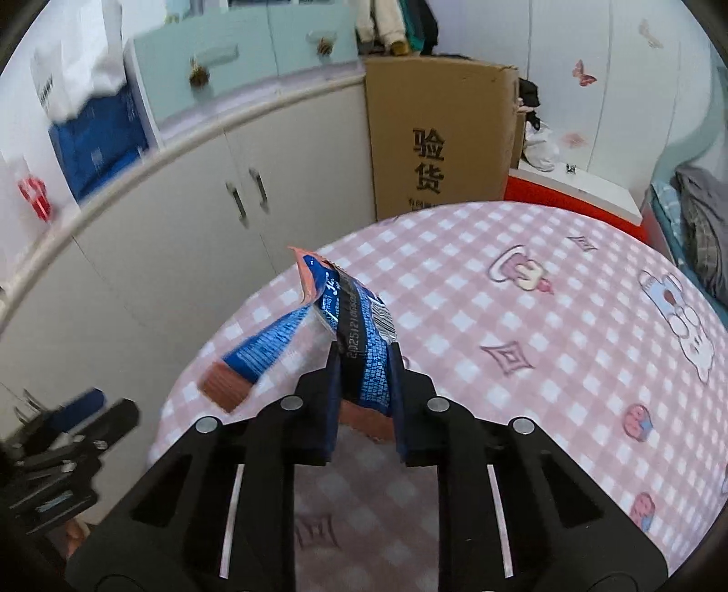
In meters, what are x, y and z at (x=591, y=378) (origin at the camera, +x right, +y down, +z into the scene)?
(0.144, 0.062, 0.126)

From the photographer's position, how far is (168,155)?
0.41 metres

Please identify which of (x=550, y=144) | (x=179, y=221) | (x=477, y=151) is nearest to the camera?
(x=179, y=221)

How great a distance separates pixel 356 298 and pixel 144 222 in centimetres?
52.3

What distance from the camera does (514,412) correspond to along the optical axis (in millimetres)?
125

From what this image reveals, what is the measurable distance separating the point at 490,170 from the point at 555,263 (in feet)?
2.18

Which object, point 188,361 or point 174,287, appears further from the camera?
point 188,361

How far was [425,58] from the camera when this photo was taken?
0.62 meters

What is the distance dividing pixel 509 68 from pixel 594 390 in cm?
84.5

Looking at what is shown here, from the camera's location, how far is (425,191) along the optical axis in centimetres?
91.0

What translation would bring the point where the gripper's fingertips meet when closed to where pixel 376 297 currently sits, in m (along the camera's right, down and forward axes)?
(0.005, -0.028, 0.017)

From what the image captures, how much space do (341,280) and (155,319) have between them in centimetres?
59.3

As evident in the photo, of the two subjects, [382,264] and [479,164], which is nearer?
[382,264]

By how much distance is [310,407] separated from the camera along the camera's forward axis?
80 millimetres

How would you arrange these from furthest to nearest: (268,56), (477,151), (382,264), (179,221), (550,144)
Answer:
(550,144)
(477,151)
(268,56)
(179,221)
(382,264)

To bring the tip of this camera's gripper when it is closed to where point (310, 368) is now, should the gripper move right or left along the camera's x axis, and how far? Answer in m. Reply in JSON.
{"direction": "left", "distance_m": 0.034}

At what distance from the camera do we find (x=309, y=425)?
2.85 inches

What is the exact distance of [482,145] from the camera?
697 millimetres

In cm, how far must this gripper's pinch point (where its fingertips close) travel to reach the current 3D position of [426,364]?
4.4

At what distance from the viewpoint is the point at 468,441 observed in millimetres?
61

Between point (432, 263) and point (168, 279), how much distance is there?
0.56 meters

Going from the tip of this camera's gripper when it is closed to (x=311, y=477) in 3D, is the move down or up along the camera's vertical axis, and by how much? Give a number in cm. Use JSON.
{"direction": "down", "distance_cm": 6.3}

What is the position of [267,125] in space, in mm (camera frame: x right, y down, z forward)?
(-233, -372, 571)

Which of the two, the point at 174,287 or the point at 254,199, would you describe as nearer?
the point at 174,287

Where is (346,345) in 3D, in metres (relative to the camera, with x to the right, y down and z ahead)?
(-0.008, 0.027, 0.114)

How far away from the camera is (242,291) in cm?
71.2

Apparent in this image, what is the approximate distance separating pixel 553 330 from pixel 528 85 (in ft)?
4.18
